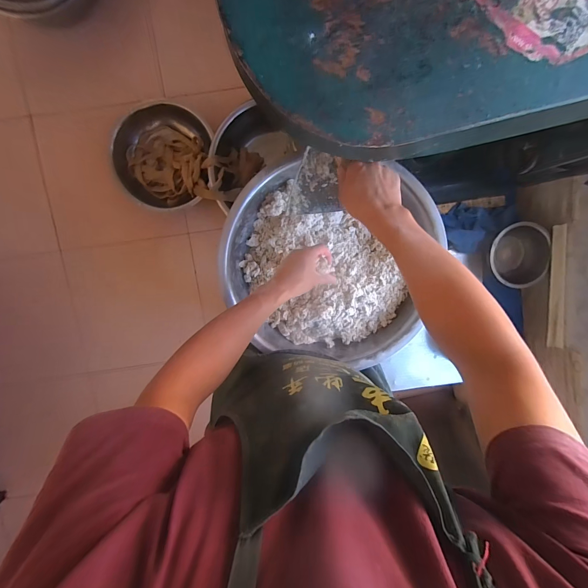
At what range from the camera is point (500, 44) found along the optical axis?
256mm

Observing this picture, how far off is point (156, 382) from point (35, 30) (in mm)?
1628

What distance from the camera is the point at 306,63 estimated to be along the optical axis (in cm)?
25.4

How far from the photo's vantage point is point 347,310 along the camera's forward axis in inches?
25.69

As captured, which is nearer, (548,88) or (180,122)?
(548,88)

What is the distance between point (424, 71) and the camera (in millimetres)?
257

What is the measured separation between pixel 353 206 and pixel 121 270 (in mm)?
1306

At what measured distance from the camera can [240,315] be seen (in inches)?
18.69

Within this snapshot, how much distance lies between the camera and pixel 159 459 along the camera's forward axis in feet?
0.961

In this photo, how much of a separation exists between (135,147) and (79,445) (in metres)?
1.347

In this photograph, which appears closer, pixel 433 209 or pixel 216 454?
pixel 216 454

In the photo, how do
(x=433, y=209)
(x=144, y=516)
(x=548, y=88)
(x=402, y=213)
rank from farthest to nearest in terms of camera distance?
(x=433, y=209)
(x=402, y=213)
(x=548, y=88)
(x=144, y=516)

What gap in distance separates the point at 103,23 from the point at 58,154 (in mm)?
577

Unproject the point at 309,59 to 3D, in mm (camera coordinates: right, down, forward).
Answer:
(13, -202, 253)

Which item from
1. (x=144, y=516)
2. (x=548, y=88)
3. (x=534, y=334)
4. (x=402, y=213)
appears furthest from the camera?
(x=534, y=334)

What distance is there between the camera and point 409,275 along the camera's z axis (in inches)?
16.12

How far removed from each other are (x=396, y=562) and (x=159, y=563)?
0.510ft

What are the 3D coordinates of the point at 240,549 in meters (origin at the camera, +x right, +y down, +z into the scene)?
(-0.037, 0.176, 0.215)

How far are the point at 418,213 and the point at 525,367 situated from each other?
1.213 ft

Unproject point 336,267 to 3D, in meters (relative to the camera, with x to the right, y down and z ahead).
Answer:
(0.090, -0.060, 0.657)

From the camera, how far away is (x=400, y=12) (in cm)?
24.5

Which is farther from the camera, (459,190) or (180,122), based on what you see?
(180,122)

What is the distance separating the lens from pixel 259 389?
0.442 m
